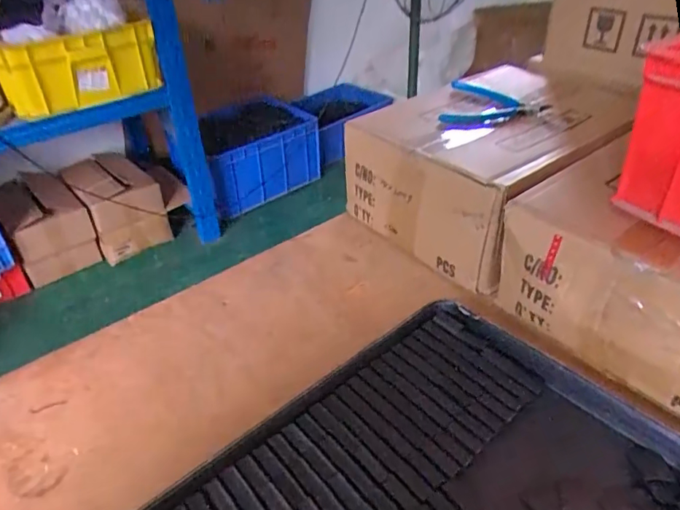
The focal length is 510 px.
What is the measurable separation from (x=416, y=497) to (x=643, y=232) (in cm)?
29.1

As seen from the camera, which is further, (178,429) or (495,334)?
(495,334)

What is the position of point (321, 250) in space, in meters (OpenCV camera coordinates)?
(-0.025, -0.006, 0.666)

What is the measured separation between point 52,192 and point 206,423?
173.4 centimetres

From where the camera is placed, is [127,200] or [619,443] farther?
[127,200]

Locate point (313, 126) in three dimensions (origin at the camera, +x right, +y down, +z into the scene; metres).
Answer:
(-0.099, -0.483, 1.919)

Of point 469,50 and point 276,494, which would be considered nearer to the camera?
point 276,494

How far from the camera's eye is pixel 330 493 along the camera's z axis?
15.45 inches

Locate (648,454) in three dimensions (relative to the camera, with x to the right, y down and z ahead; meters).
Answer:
(0.245, 0.159, 0.406)

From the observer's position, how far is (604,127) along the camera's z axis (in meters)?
0.61

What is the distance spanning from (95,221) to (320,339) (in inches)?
63.48

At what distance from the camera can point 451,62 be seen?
2222 millimetres

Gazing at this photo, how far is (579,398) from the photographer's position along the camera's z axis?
1.496 ft

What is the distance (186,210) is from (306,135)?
1.824 feet

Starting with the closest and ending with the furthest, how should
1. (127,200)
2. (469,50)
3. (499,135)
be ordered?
(499,135) < (127,200) < (469,50)

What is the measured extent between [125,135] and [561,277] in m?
1.99

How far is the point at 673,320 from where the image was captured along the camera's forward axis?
40.7 cm

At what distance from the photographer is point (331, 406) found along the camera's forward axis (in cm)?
45.0

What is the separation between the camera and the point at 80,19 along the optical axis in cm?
156.1

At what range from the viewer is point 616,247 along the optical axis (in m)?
0.42

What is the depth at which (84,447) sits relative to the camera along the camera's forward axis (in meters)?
0.45

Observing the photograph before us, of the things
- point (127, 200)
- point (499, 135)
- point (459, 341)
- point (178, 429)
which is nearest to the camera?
point (178, 429)

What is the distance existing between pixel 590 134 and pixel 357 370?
391mm
